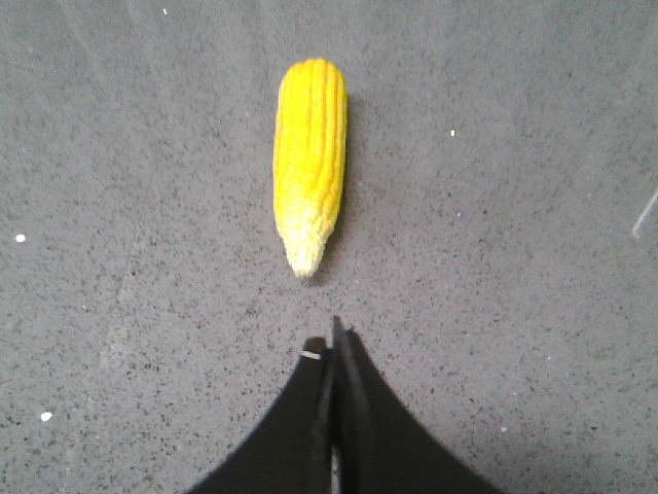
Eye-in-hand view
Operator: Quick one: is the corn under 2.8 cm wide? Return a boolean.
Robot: false
